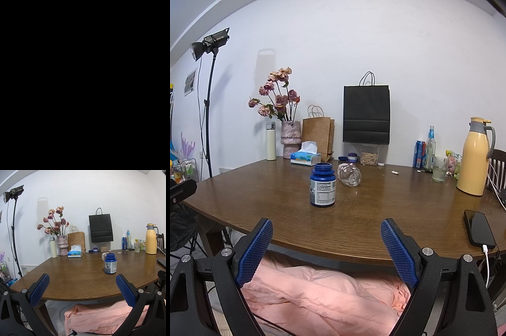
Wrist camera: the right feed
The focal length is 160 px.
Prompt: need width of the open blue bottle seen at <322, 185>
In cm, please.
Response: Just about 6.0 cm.

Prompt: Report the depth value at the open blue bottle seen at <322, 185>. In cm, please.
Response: It's about 36.3 cm away.

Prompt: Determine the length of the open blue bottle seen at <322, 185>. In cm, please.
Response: About 10.7 cm.

